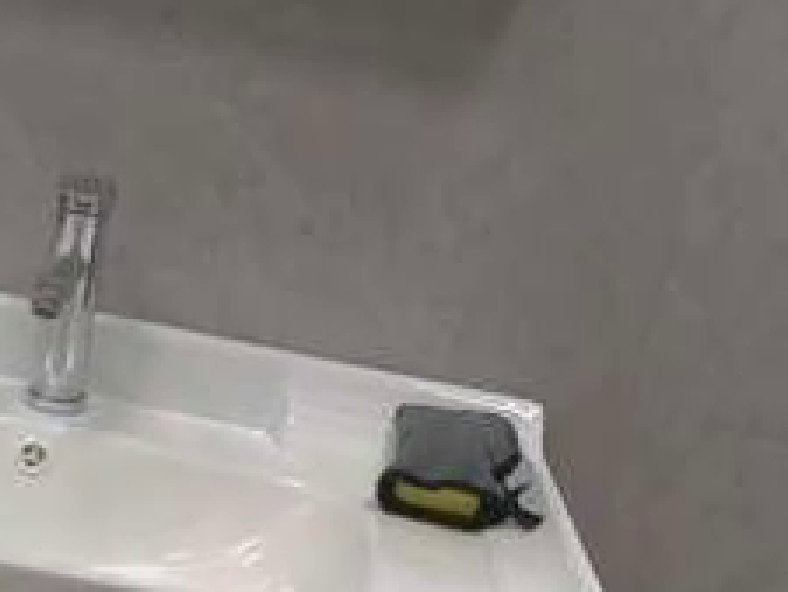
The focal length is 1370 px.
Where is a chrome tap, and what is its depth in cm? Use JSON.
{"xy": [64, 288], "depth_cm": 103.5}
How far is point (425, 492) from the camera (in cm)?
99.9
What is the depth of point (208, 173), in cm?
113.3
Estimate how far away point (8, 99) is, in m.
1.121
